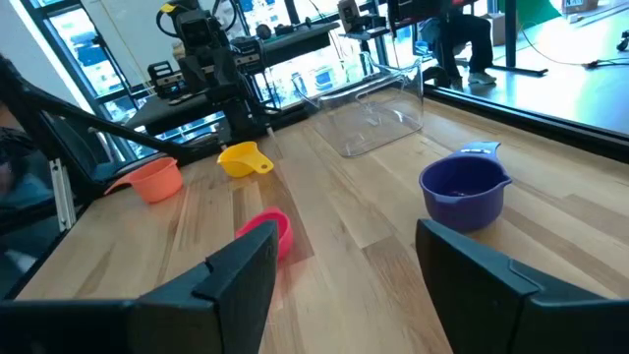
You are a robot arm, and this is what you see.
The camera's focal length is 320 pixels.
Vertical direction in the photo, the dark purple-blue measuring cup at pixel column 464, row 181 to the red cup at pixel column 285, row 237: down.
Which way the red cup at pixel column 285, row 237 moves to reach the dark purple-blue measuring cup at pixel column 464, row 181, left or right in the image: right.
